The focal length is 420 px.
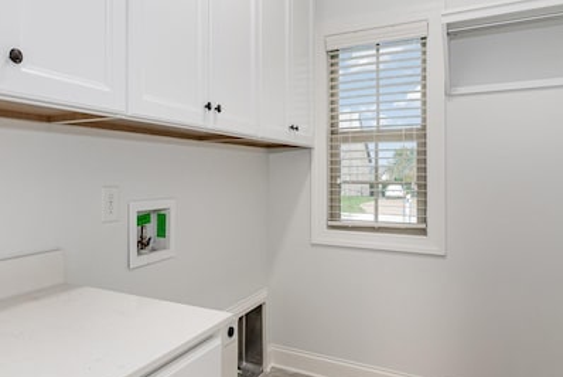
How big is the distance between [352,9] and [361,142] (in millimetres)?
782

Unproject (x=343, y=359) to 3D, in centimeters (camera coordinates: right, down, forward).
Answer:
(35, 99, 255)

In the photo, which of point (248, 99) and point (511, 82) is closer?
point (248, 99)

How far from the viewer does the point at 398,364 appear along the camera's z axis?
2.44 metres

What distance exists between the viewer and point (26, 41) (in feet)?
2.70

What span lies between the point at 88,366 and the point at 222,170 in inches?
57.4

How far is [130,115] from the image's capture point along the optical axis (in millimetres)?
1116

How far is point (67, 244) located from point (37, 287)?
0.16 metres

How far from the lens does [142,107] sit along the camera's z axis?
1.15 metres

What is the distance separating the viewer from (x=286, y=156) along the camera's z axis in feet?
8.66

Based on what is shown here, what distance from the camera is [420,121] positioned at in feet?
7.72

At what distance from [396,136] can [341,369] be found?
138 cm

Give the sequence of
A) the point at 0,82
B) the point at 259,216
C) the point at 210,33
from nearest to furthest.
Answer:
1. the point at 0,82
2. the point at 210,33
3. the point at 259,216

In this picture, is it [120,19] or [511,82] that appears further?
[511,82]

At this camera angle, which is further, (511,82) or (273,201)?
(273,201)

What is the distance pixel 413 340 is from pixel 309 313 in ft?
1.95

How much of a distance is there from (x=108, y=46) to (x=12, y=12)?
0.86 feet

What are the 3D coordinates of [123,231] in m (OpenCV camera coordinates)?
(-0.59, 0.16, 1.52)

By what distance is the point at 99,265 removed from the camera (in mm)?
1420

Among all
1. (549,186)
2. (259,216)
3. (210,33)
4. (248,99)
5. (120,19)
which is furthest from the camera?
(259,216)

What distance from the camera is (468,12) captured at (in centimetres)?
218

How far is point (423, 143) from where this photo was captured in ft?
7.72

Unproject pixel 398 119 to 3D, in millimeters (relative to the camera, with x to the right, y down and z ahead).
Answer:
(641, -390, 2394)
